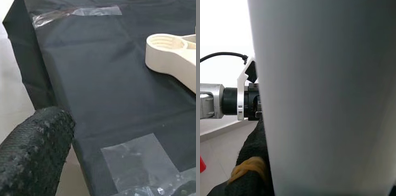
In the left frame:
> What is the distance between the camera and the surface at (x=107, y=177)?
about 20.3 cm
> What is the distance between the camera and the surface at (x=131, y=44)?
about 38.7 cm
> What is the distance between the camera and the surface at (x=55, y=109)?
about 9.7 cm
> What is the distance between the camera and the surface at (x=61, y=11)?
about 50.9 cm
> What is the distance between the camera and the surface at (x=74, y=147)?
about 23.8 cm
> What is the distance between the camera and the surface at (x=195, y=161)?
about 20.9 cm
